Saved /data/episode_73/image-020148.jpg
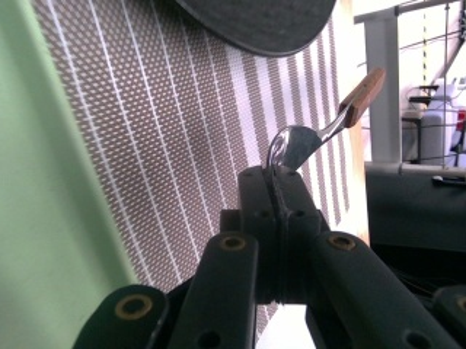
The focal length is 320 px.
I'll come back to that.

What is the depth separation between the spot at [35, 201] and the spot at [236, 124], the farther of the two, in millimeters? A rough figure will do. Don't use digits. sixty-seven millimetres
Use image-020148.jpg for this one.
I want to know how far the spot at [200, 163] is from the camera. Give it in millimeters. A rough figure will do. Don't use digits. one hundred thirty-nine millimetres
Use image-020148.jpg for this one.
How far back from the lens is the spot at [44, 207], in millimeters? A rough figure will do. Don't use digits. ninety-one millimetres
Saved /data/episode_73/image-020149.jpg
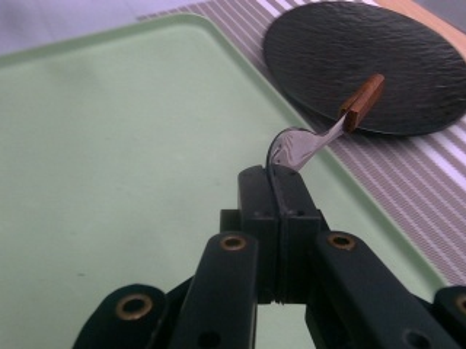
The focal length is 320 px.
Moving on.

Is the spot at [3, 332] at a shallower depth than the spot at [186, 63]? yes
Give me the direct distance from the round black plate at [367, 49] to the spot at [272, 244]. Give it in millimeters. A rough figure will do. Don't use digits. three hundred thirty-one millimetres
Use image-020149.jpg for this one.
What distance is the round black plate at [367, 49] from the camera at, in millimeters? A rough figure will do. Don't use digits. three hundred forty millimetres
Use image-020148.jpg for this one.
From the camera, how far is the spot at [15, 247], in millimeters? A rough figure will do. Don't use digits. eighty-seven millimetres
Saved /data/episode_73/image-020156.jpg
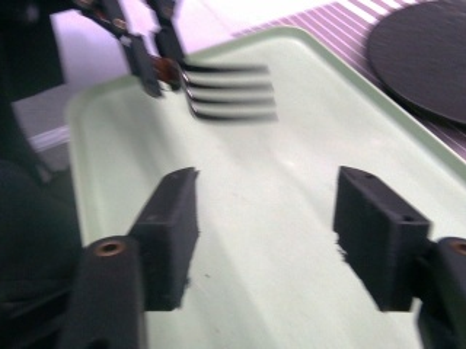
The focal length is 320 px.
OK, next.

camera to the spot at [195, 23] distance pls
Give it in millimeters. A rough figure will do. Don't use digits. four hundred four millimetres
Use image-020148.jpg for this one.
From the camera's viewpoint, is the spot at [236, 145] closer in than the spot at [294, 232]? no
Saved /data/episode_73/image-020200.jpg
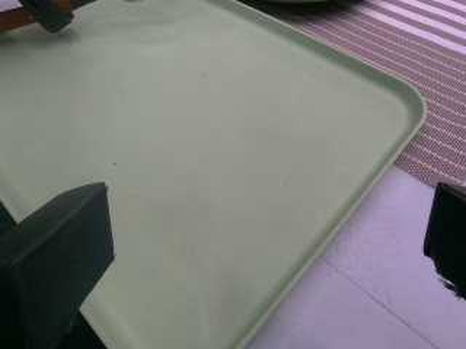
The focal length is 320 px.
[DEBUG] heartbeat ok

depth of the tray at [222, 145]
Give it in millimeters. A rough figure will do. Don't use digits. two hundred thirty-three millimetres
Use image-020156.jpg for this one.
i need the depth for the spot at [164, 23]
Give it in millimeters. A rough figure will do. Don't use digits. two hundred millimetres
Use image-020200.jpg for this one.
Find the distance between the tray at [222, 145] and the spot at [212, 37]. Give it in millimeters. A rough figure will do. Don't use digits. one hundred thirty-four millimetres
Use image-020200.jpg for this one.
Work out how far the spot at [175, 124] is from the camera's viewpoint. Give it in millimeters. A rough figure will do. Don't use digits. two hundred forty-seven millimetres
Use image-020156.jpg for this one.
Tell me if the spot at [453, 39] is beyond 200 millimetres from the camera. yes
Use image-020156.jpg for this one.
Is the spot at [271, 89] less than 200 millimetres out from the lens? no
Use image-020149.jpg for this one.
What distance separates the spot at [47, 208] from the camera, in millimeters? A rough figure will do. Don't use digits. two hundred twenty-four millimetres
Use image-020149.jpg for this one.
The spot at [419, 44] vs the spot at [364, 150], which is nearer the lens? the spot at [364, 150]
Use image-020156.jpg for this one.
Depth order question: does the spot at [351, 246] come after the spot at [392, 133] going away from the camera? no
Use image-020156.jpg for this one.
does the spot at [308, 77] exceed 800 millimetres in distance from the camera no
